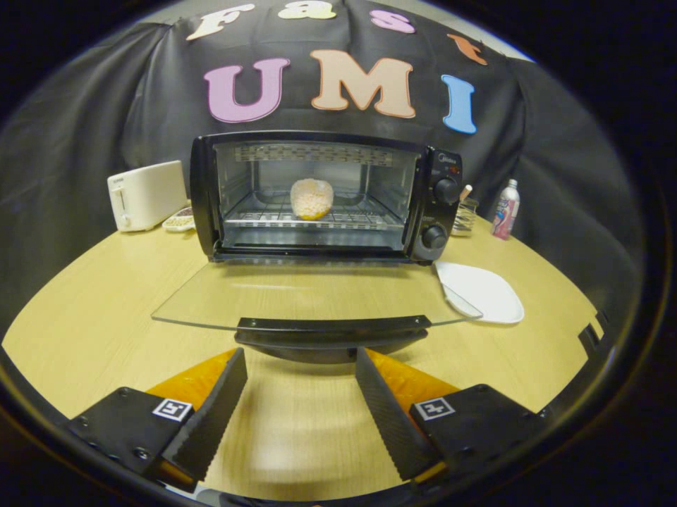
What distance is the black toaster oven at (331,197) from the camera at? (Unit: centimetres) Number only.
29.2
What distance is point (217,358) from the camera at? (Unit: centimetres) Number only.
11.1
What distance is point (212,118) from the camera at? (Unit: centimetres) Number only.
55.2
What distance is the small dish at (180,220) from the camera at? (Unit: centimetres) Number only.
41.3
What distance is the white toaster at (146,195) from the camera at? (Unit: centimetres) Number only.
35.4
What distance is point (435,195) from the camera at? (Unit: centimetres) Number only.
27.2
